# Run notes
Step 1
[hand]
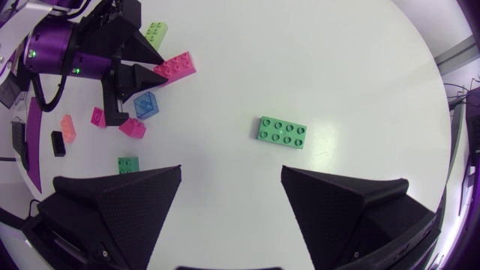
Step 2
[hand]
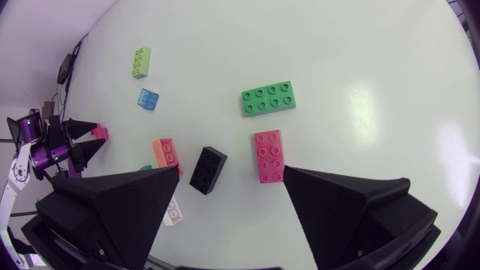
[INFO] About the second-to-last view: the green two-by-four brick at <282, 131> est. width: 3.1 centimeters
